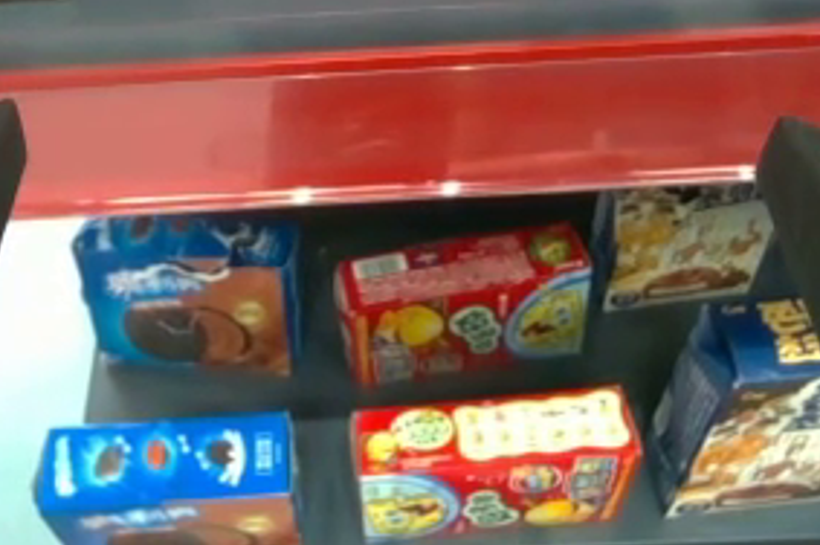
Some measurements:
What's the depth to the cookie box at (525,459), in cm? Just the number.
42.8
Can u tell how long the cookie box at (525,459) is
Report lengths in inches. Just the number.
5.1
